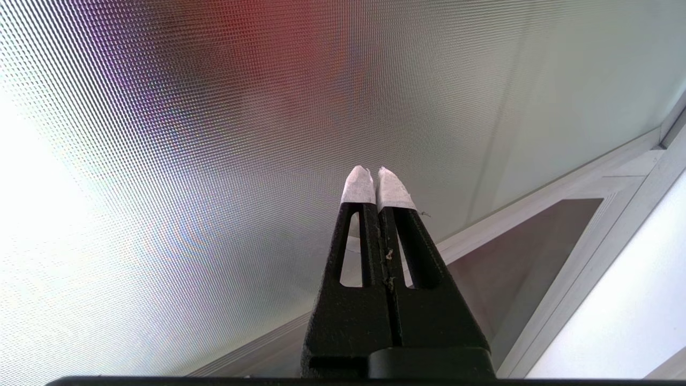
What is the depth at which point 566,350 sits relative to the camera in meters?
0.616

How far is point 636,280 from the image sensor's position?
462mm

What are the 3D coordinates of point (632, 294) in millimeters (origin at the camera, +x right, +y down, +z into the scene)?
(394, 139, 469)

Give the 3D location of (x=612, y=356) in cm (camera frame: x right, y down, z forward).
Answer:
(39.9, 24.4, 51.0)

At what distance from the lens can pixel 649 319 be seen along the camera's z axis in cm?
44.4

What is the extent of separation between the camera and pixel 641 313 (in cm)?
45.6

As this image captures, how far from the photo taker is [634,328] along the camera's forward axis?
0.469 m

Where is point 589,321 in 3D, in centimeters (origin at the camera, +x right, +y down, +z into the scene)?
(39.7, 20.8, 55.4)

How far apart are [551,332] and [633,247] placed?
245mm

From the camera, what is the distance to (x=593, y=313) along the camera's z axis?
54.5 centimetres

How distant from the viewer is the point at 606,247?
18.76 inches

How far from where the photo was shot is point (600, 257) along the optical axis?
49.0 centimetres

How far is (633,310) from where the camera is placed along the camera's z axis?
46.8 cm
